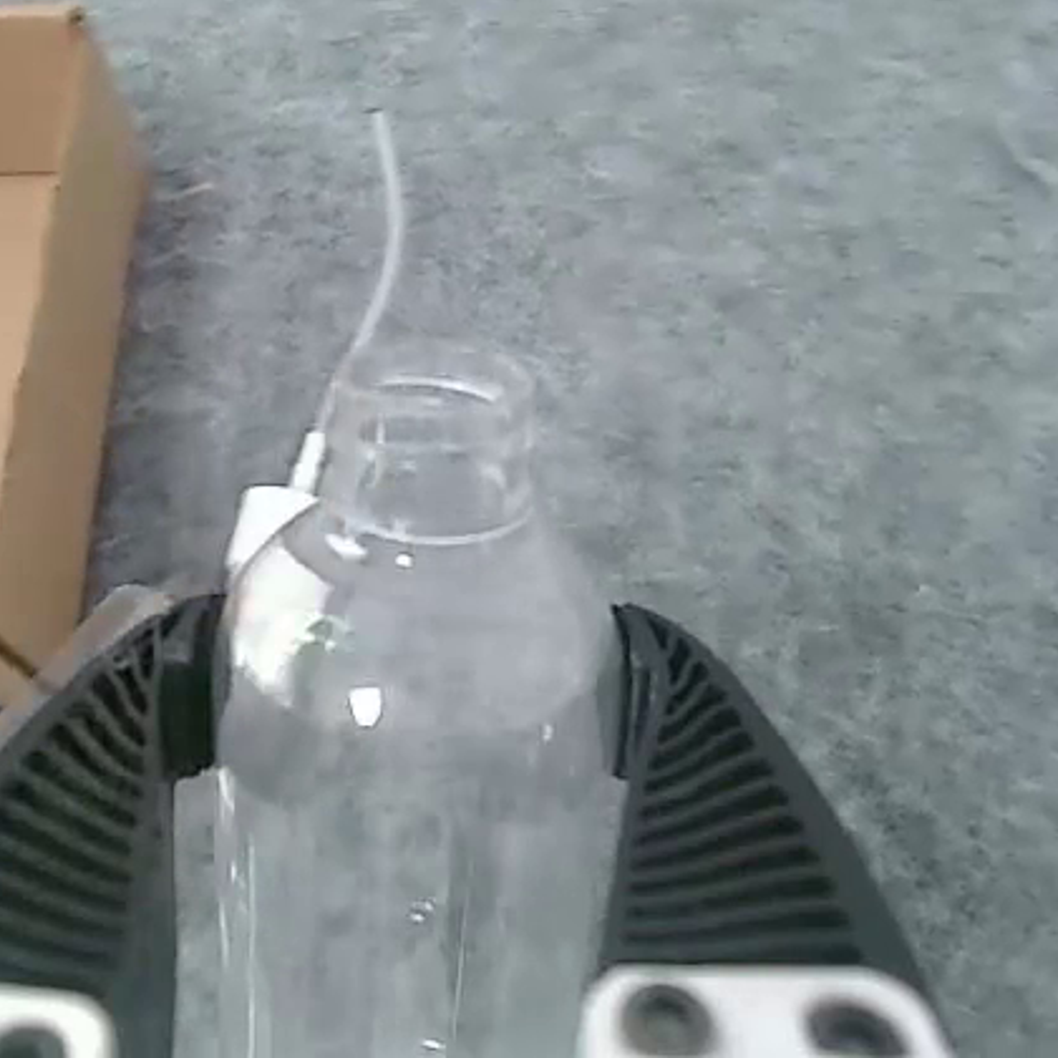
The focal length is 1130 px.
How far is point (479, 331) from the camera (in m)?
0.28
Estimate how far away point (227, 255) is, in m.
0.30
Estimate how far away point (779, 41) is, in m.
0.32
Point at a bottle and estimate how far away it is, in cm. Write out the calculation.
Location: (421, 799)
Edge pixels: (217, 700), (603, 700)
Apparent size = 603 − 217 = 386 px
Real size ≈ 4.3 cm
Distance = focal length × real size ÷ apparent size = 1130 × 4.3 ÷ 386 = 12.6 cm
